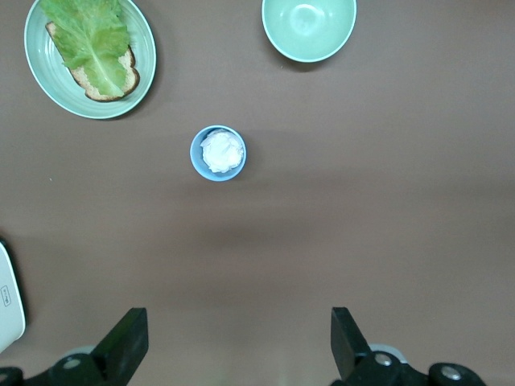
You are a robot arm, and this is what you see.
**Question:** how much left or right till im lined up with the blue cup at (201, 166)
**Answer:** left: 79mm

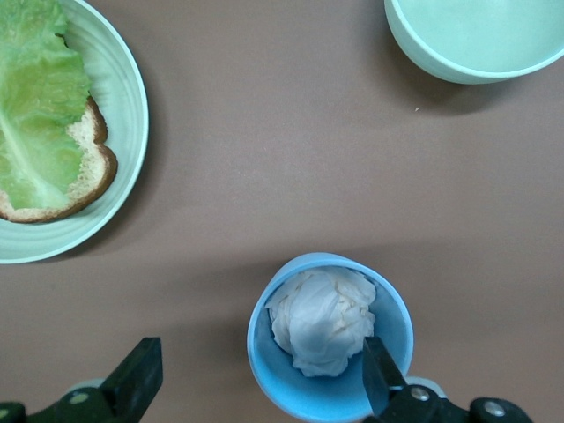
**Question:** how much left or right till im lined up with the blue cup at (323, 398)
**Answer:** right: 31mm

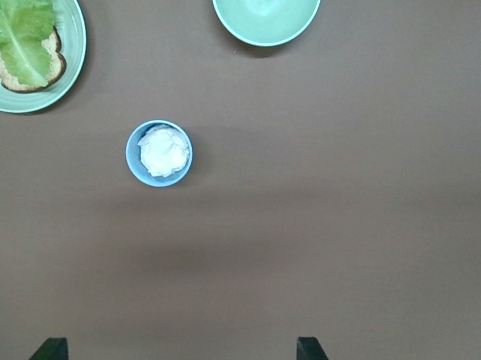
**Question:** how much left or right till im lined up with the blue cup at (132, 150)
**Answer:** left: 85mm

